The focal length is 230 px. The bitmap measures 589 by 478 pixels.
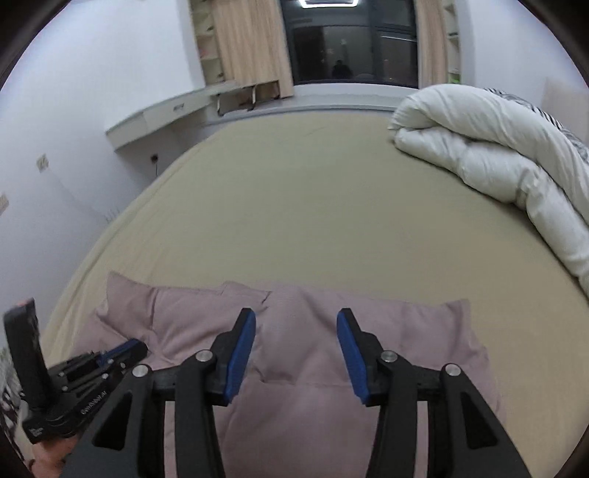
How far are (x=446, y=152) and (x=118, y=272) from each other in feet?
2.79

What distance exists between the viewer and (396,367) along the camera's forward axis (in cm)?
6.7

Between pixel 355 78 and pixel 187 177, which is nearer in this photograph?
pixel 187 177

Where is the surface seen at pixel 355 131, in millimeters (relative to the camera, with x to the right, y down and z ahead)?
(238, -485, 782)

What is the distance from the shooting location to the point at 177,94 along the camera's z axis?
1464 mm

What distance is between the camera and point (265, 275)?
1.074ft

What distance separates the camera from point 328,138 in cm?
73.3

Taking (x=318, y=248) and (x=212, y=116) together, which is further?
(x=212, y=116)

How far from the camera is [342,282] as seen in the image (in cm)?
30.3

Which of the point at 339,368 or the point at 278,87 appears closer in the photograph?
the point at 339,368

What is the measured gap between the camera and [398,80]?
1991 millimetres

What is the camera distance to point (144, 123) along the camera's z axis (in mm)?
1096

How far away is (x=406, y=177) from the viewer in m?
0.49

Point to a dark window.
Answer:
[353,40]

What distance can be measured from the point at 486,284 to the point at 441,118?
1.549 ft

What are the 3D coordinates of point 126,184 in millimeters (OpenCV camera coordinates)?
(-1467, -600, 1486)

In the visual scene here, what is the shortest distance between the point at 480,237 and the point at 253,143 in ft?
2.61

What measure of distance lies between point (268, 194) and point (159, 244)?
0.860 ft
